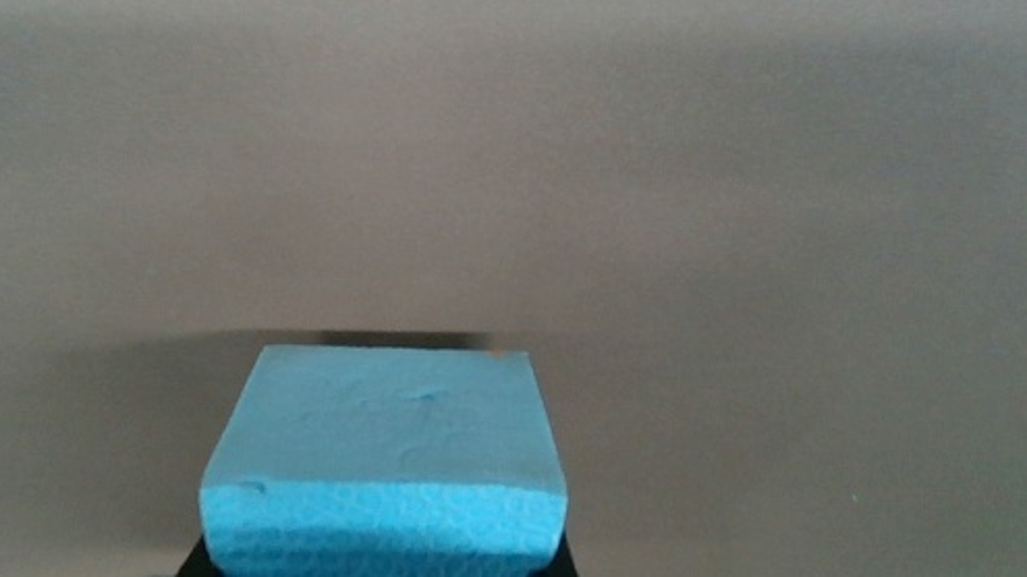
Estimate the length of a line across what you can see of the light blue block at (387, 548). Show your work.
Actual size: about 5.5 cm
Endpoints: (210, 548), (554, 548)
Size in the image = 554 - 210 = 344 px
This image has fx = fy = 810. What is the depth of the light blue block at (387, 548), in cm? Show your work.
Distance from the camera = focal length * actual size / size in the image = 810 * 5.5 / 344 = 13.0 cm
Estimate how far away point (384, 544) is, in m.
0.128
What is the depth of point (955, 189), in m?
0.184
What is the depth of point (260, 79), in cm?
16.6
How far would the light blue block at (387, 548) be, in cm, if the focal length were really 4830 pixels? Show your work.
Distance from the camera = focal length * actual size / size in the image = 4830 * 5.5 / 344 = 77.2 cm
